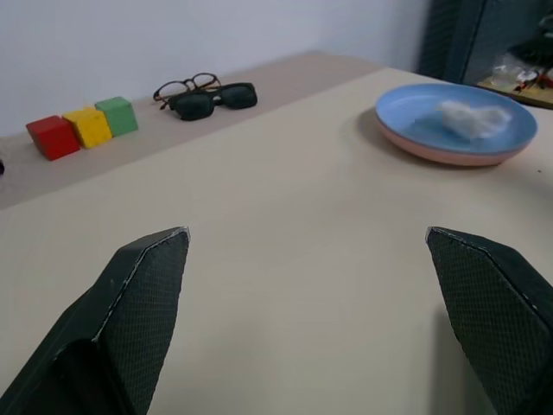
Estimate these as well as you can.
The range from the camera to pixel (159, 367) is 3in.
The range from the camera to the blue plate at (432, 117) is 18in.
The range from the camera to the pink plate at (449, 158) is 14in.
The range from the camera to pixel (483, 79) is 44in.
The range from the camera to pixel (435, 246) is 4in.
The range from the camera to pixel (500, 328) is 3in.
